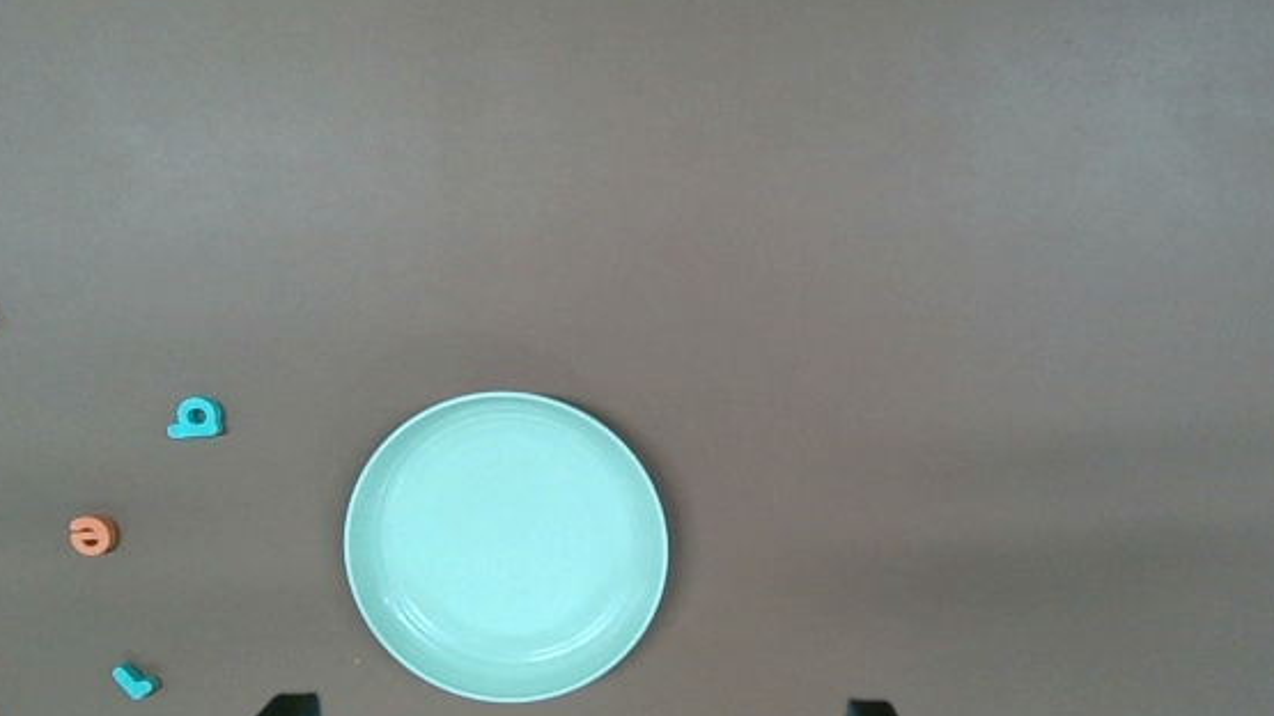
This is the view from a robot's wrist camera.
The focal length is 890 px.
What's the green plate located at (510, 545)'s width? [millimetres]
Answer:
200 mm.
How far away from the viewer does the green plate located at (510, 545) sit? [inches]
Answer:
22 in.
